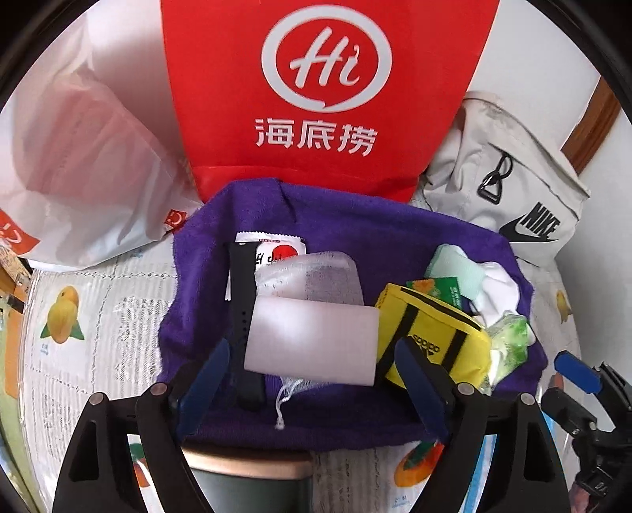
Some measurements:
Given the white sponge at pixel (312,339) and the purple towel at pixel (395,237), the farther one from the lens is the purple towel.
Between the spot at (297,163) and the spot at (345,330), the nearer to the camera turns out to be the spot at (345,330).
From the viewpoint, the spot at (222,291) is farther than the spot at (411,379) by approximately 9.1 cm.
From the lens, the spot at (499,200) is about 20.8 cm away.
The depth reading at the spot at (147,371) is 15.3 cm.
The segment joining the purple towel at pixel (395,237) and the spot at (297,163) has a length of 12.2 cm.
